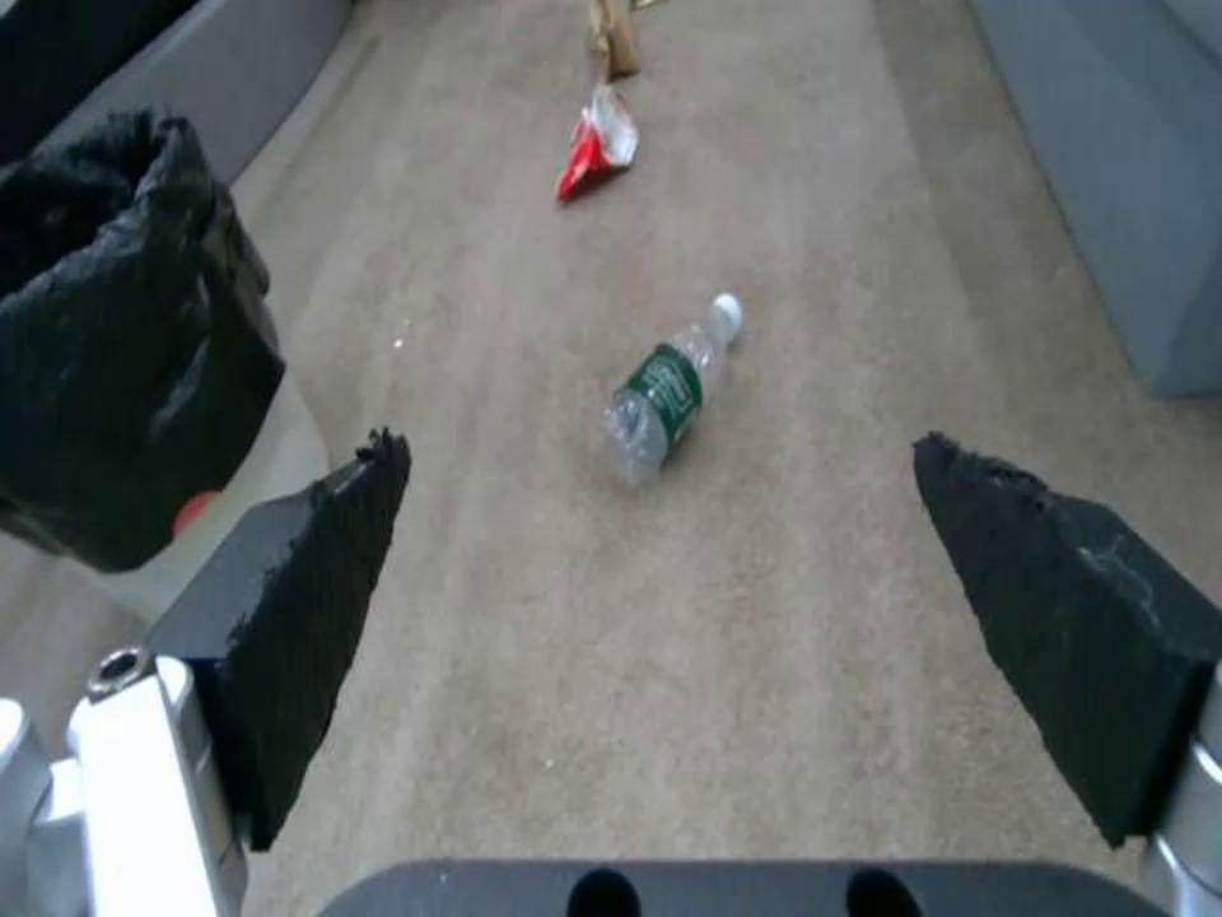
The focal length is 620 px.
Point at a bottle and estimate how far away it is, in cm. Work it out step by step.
Location: (663, 396)
Endpoints: (616, 457), (740, 304)
Size in pixels = sqrt((740 - 616)**2 + (457 - 304)**2) = 197 px
Real size ~ 17.6 cm
Depth = focal length * real size / size in pixels = 620 * 17.6 / 197 = 55.4 cm
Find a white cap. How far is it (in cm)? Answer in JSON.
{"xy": [727, 307], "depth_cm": 59.3}
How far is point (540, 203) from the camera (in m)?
0.84
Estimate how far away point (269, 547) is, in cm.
8.4
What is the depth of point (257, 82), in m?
1.16
